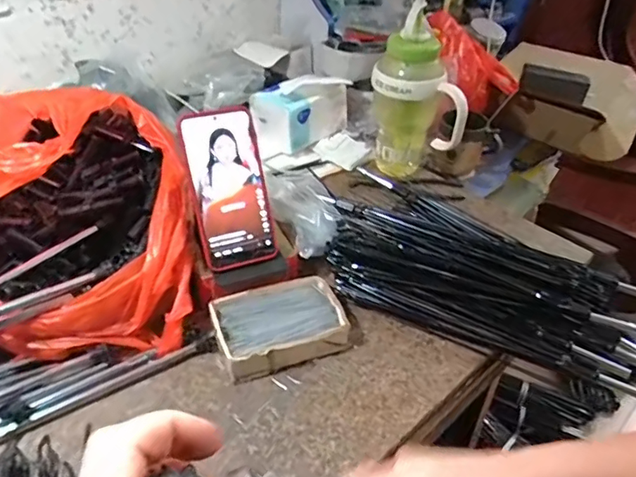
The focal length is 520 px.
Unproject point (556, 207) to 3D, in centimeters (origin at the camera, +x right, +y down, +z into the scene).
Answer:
(67.1, -8.8, 143.9)

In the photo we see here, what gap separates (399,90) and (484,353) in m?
0.38

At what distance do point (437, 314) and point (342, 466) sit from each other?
205 mm

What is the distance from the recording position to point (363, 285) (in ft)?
1.99

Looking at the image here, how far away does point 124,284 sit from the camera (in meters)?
0.50

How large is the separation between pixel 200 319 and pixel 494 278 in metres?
0.34

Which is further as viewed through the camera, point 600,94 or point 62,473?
point 600,94

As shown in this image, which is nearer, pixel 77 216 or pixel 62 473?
pixel 62 473

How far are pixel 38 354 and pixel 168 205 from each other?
0.19 m

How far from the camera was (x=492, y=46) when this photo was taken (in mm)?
1114

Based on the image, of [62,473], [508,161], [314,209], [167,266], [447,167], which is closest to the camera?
[62,473]

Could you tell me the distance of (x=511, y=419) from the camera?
126.7 cm

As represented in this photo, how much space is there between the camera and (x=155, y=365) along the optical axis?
521mm

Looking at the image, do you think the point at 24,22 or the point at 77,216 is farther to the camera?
the point at 24,22

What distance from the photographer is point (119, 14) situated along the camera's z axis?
787mm

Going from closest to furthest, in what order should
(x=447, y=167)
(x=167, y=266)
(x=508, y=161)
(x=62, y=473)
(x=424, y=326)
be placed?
1. (x=62, y=473)
2. (x=167, y=266)
3. (x=424, y=326)
4. (x=447, y=167)
5. (x=508, y=161)

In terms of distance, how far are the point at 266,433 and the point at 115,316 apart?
0.18m

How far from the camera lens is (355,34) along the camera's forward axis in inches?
35.12

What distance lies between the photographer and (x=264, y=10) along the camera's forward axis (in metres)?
0.97

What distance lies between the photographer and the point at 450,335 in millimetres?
568

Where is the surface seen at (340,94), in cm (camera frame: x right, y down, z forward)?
(3.9, -24.4, 87.6)

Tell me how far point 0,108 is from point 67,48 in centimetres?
30.7

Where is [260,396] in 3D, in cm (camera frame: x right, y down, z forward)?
(-5.6, 15.3, 50.6)
